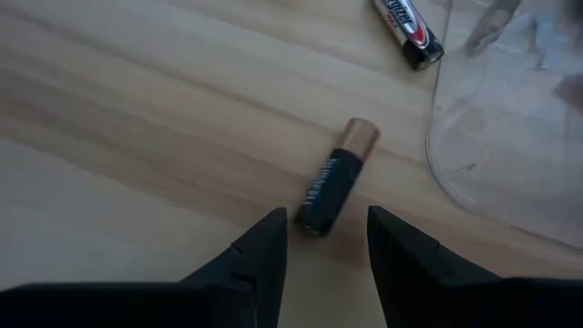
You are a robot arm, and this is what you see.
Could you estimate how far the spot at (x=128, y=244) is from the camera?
10.8 centimeters
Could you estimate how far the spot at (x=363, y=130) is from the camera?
12.5 centimeters
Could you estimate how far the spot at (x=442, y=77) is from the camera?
14.6 centimeters
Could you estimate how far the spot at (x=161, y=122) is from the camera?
12.3 centimeters
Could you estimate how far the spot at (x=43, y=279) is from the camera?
10.2 centimeters
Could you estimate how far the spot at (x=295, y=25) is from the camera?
14.6 centimeters
